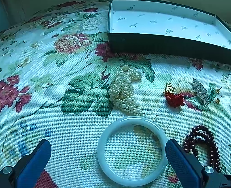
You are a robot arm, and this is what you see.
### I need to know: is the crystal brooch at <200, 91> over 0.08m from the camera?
yes

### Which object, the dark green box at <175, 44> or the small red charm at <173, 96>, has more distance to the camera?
the dark green box

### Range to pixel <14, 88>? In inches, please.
6.9in

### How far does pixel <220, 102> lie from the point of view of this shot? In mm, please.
156mm

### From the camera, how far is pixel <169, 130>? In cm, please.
13.7cm

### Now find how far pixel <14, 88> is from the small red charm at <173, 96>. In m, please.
0.229m

